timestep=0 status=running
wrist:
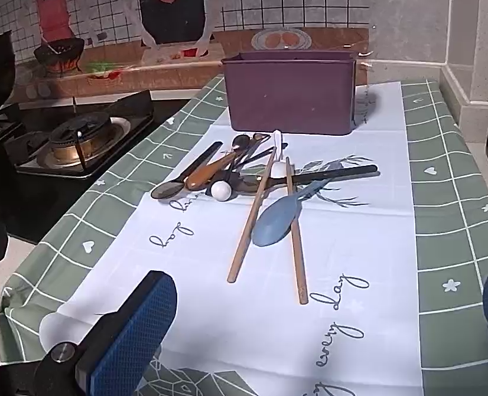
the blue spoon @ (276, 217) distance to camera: 0.347 meters
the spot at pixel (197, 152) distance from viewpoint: 0.515 meters
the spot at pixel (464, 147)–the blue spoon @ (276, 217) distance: 0.256 meters
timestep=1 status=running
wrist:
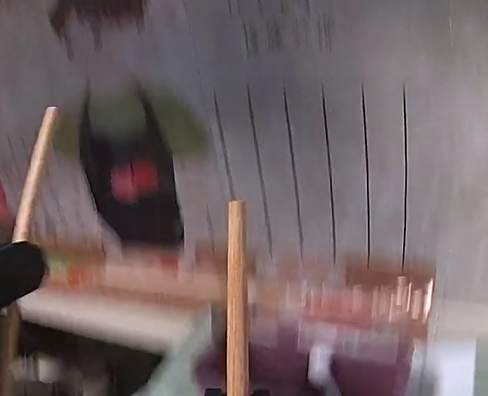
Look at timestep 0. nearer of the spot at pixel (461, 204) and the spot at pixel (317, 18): The spot at pixel (461, 204)
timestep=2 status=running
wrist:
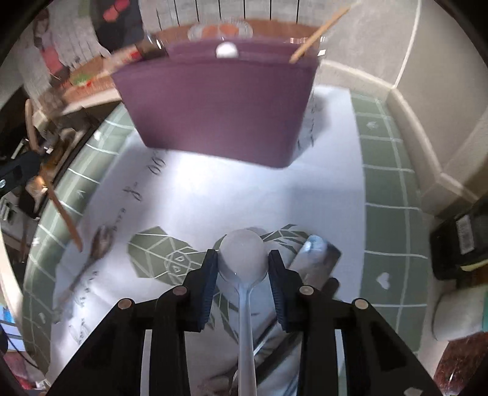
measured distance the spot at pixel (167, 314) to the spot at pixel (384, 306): 0.165 meters
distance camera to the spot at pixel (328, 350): 0.044 meters
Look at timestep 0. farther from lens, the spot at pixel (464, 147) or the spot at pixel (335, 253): The spot at pixel (464, 147)
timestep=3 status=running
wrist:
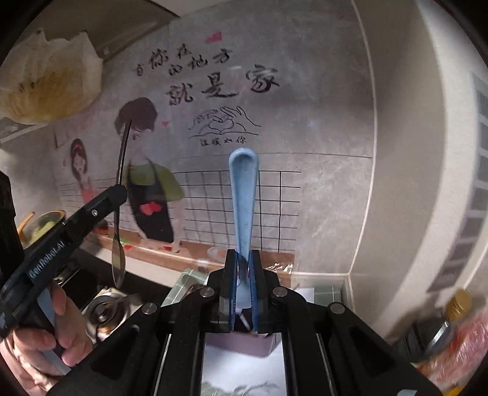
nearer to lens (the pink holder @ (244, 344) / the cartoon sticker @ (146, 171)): The pink holder
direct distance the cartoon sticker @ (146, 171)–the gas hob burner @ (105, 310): 0.403 meters
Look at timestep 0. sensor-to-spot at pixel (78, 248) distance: 0.365 meters
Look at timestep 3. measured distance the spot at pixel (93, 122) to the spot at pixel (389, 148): 0.759 meters
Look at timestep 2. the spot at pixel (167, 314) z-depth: 0.061 meters
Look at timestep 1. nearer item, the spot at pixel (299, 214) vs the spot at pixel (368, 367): The spot at pixel (368, 367)
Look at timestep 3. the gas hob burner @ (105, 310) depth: 0.344 meters
